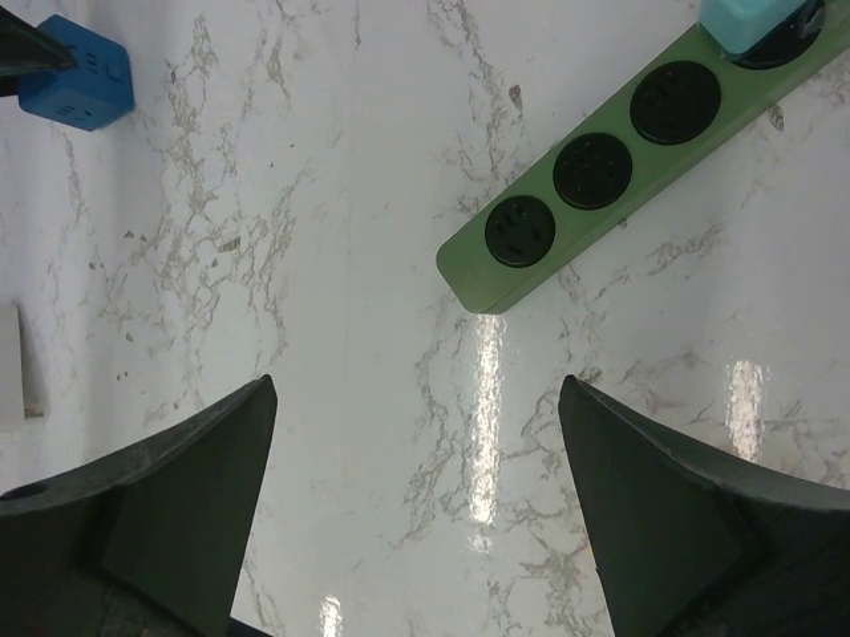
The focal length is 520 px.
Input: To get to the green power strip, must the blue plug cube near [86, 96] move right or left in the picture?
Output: right
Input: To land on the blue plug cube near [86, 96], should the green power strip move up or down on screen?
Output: up
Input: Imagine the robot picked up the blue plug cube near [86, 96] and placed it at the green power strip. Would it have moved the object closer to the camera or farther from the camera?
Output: closer
